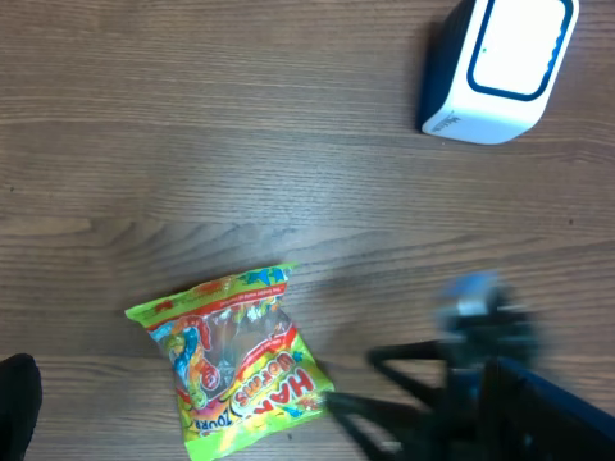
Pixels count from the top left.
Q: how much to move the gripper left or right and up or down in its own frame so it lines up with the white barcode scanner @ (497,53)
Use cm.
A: It's 20.2 centimetres right and 5.5 centimetres up in the gripper's frame.
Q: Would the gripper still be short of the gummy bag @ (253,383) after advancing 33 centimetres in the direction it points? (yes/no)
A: No.
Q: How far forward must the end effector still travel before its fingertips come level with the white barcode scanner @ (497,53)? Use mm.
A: Approx. 302 millimetres.
